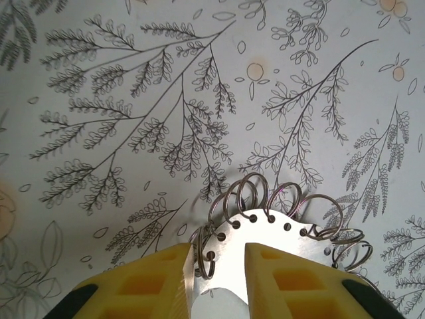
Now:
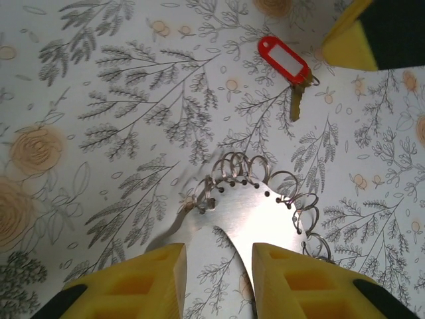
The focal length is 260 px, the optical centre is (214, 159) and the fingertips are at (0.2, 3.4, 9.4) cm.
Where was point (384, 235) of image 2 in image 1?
out of view
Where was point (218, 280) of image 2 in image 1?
out of view
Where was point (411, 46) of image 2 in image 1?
out of view
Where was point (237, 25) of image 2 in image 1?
out of view
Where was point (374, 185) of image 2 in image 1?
out of view
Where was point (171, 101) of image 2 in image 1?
[166, 110]
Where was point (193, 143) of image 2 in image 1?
[204, 170]
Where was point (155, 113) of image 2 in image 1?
[144, 134]
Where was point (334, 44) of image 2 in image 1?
out of view
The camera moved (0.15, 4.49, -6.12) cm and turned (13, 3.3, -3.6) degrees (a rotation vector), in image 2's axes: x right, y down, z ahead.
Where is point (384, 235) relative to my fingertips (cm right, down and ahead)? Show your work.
Same point in image 1: out of view, so can't triangulate
Depth ≈ 21.5 cm
Right of the camera ≈ 14.3 cm
Down from the camera ≈ 6.4 cm
Offset = (right, down, depth) - fingertips = (14.3, 6.4, 21.5) - (0.2, 3.4, 9.4) = (14.1, 3.0, 12.1) cm
If I closed now, would that point be between the fingertips? no
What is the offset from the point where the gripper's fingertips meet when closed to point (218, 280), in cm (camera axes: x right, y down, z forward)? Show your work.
Same point in image 1: out of view, so can't triangulate
Depth ≈ 17.1 cm
Right of the camera = (x - centre x) * depth / focal length = (218 - 214) * 17.1 / 260 = 0.3 cm
Down from the camera = (y - centre y) * depth / focal length = (280 - 159) * 17.1 / 260 = 8.0 cm
Offset = (right, down, depth) - fingertips = (0.3, 8.0, 17.1) - (0.2, 3.4, 9.4) = (0.1, 4.6, 7.7) cm
If I closed now, would that point be between the fingertips? no
